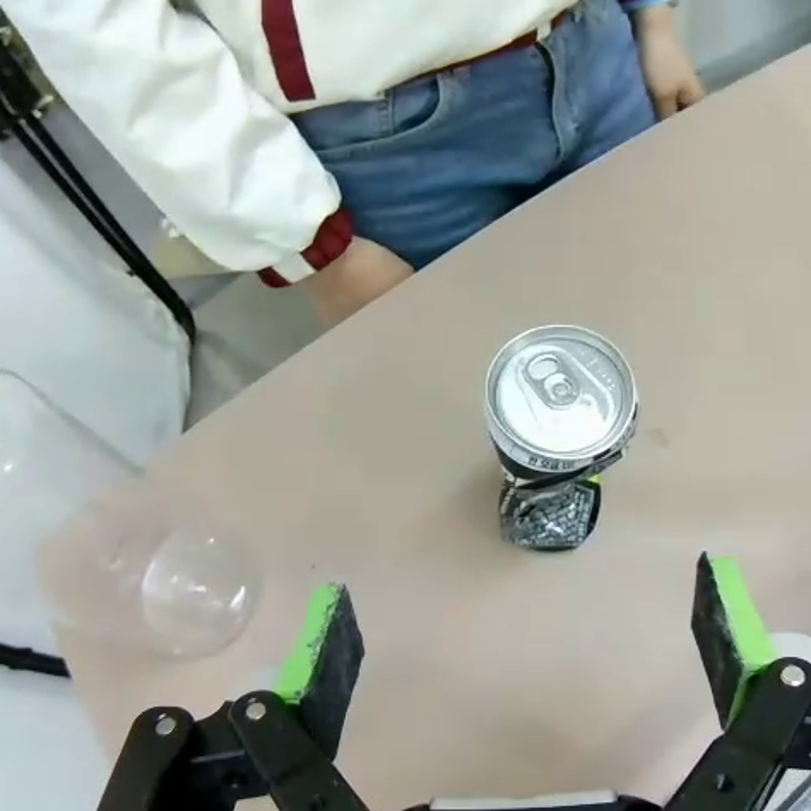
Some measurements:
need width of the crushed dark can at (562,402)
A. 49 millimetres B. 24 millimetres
A
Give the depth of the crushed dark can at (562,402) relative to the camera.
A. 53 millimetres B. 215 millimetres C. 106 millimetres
B
